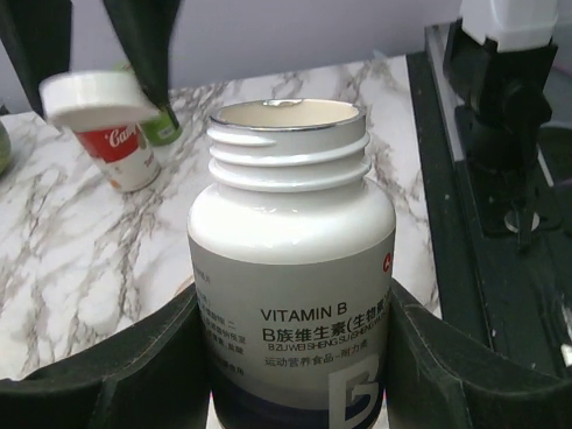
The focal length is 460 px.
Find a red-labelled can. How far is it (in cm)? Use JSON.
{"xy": [121, 152], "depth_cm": 52.7}
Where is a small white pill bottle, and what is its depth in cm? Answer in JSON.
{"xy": [291, 227], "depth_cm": 9.1}
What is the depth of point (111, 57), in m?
0.72
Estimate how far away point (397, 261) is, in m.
0.42
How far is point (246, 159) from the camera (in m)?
0.09
